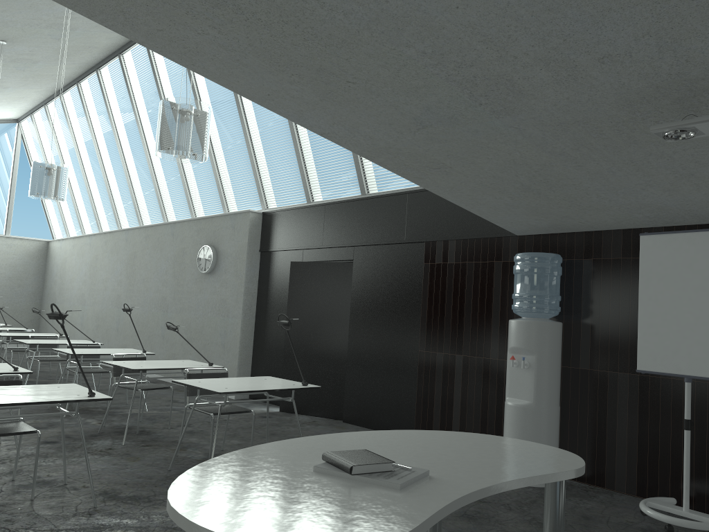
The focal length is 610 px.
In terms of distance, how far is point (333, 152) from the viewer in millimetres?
7163

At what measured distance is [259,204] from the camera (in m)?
8.54

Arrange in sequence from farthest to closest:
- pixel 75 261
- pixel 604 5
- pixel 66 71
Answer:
pixel 75 261
pixel 66 71
pixel 604 5

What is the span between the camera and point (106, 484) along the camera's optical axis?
4.14 meters

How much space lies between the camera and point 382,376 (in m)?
6.49

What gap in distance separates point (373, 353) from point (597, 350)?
8.20 ft

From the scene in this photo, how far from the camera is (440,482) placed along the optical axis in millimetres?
1870

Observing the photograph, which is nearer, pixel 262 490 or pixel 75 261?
pixel 262 490

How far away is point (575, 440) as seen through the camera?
4882 mm

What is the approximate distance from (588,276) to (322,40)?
3.12m

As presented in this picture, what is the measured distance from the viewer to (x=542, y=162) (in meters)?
3.75

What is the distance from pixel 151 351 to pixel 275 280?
10.6 ft

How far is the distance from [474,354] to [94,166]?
31.0ft

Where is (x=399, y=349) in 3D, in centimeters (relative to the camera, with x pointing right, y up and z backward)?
(47, -86, -635)

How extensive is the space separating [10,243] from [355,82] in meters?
13.5

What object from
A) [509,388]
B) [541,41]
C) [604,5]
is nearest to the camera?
[604,5]

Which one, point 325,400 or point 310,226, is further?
point 310,226

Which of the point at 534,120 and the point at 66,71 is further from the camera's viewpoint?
the point at 66,71

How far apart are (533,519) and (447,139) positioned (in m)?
2.45

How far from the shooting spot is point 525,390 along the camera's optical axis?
4.75 metres

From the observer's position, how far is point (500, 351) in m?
5.44

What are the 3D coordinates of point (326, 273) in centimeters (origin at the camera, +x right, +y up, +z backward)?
(-33, -9, -723)

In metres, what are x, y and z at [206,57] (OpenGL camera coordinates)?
(-0.76, 1.07, -3.17)
